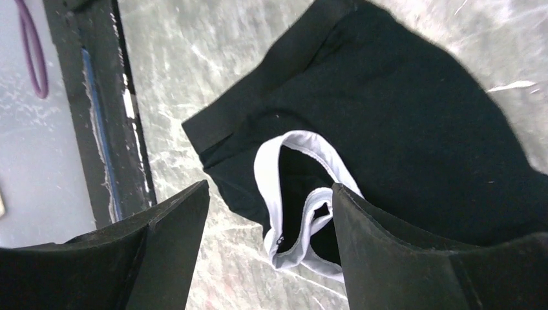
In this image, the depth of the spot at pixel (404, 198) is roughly 16.2 cm.
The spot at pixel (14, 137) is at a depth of 44.7 cm.
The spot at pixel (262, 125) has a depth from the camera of 19.8 cm.
